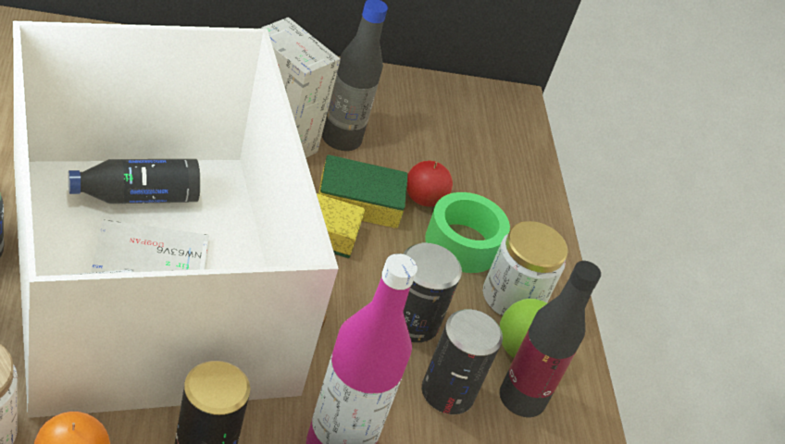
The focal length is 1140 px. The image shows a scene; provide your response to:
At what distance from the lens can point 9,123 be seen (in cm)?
150.9

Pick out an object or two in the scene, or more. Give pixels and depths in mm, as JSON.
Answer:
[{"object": "bottle", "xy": [140, 180], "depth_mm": 1417}]

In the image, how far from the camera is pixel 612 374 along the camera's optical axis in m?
2.377

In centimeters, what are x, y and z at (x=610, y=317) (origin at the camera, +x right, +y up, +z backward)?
(47.9, -21.0, -249.3)

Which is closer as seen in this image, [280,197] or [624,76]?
[280,197]

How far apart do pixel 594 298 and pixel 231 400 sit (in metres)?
1.521

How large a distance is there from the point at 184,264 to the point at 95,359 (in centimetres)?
24.8

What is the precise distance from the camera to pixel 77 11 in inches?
66.91

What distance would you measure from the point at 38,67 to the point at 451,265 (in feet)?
1.800

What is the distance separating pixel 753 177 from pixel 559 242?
5.664ft

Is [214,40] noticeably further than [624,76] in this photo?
No

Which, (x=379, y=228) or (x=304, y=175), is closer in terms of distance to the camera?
(x=304, y=175)

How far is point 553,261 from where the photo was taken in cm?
140.1

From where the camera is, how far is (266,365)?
124.6 cm

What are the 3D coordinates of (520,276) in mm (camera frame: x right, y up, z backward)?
(159, -67, -1406)

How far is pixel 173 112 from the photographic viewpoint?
1.466m

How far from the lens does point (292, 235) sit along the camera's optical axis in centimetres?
130.3

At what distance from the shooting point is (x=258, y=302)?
1.164m
